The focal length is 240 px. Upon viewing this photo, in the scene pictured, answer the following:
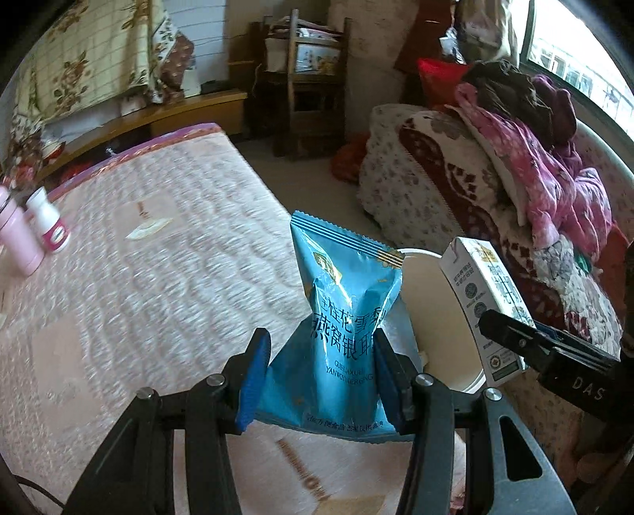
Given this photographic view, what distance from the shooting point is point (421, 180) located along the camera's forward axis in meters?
0.637

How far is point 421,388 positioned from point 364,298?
0.060 metres

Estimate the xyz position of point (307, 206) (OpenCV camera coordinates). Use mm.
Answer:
(-38, -285, 1029)

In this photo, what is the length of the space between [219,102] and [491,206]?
4.255 feet

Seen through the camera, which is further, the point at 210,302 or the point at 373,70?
the point at 373,70

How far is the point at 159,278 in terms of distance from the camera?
221 millimetres

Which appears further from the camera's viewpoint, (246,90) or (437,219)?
(246,90)

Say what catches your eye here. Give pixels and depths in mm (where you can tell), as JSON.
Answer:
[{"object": "small white bottle", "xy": [48, 226]}, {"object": "pink bottle", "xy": [16, 241]}, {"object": "blue snack wrapper", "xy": [341, 340], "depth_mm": 104}]

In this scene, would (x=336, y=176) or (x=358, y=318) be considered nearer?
(x=358, y=318)

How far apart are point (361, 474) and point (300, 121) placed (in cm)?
136.4

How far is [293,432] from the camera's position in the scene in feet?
0.496

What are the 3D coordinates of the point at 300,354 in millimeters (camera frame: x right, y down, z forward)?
(-7, 34, 97)

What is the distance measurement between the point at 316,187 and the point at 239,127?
604 millimetres

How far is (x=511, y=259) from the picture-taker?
1.440 feet

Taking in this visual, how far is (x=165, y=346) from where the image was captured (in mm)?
178

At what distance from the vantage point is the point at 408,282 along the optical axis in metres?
0.439

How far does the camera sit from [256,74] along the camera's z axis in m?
1.110

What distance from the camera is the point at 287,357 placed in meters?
0.098
